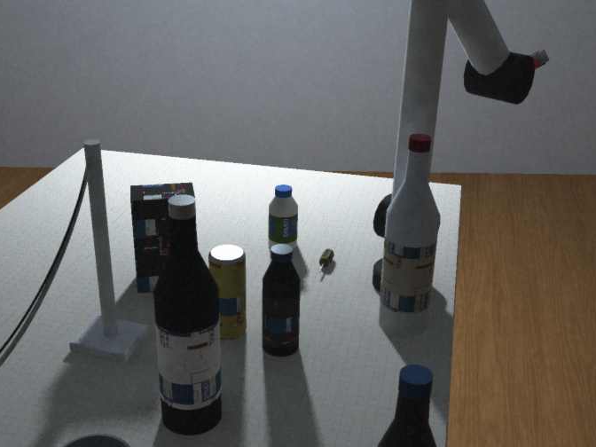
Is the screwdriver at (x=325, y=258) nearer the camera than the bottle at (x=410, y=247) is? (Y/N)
N
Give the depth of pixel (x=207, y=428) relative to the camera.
970 mm
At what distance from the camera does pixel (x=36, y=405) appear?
1009 mm
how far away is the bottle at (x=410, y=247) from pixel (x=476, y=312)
1528 mm
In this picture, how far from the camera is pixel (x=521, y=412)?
2101 mm
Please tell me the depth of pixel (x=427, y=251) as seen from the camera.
1115 mm
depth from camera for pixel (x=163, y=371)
936 mm
